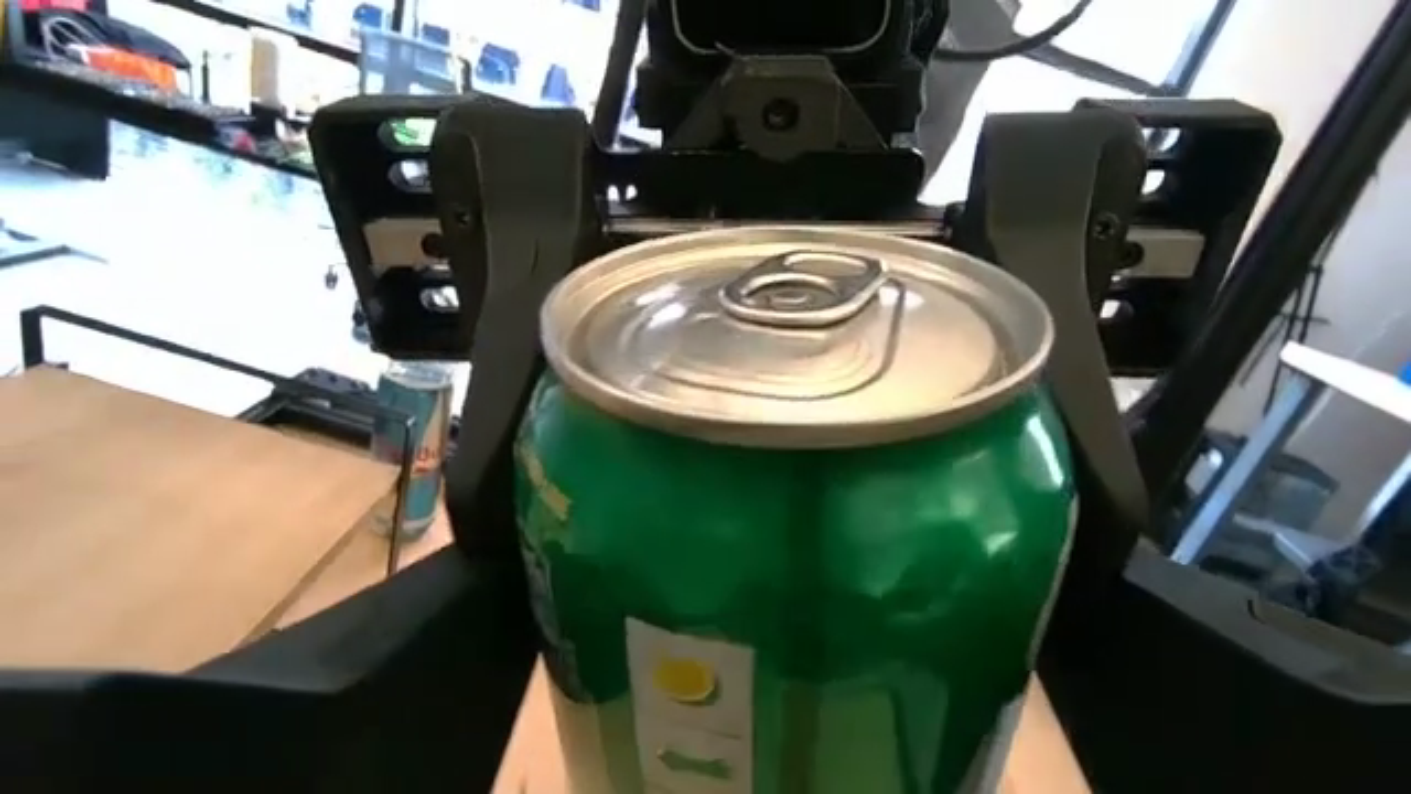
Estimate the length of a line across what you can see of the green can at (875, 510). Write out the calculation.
True size ≈ 5.9 cm
Edges: (519, 510), (1074, 510)
Size in the image = 1074 - 519 = 555 px
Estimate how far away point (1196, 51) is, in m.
2.861
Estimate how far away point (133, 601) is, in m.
0.267
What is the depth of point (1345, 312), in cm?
291.3
